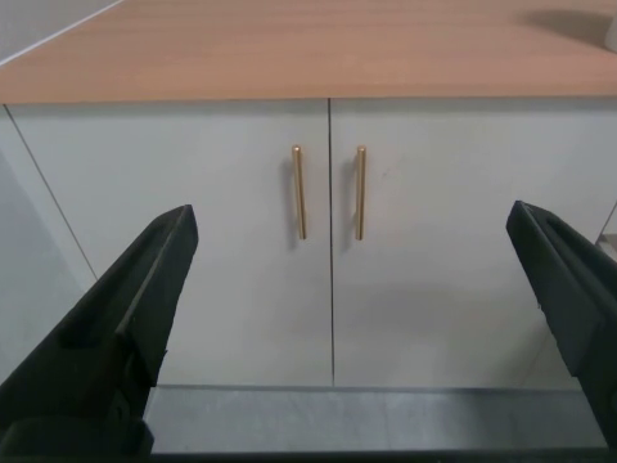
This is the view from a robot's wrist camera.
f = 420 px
distance the spot at pixel (223, 26) to the cabinet doors at pixel (325, 257): 45 centimetres.
distance the spot at pixel (440, 436) to the spot at pixel (45, 143): 98 centimetres.
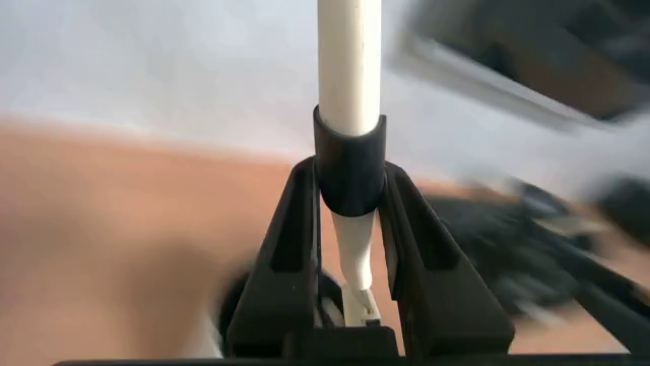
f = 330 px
distance the spot at pixel (65, 106) to the spot at pixel (299, 120): 47 centimetres.
distance the spot at pixel (648, 150) to the spot at pixel (62, 242): 188 centimetres.
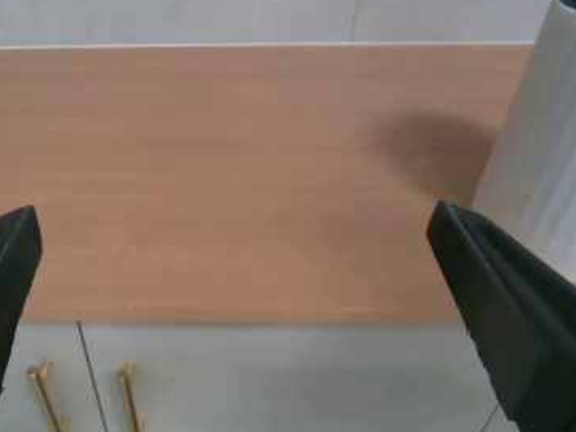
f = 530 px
distance the spot at pixel (446, 69) to the spot at pixel (461, 399): 53 centimetres.
distance the spot at pixel (188, 339) to the spot at pixel (358, 293): 15 centimetres.
